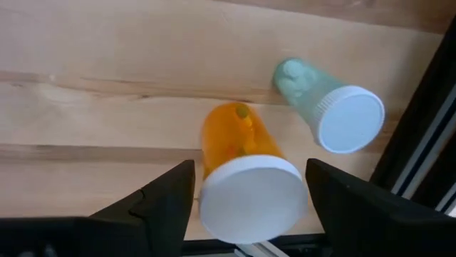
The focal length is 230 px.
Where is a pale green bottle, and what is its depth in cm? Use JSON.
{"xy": [324, 103], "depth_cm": 8.2}
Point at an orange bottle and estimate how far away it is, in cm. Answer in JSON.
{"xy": [239, 153], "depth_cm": 9.2}
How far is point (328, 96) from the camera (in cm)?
8.3
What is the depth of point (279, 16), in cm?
12.1
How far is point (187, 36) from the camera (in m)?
0.119
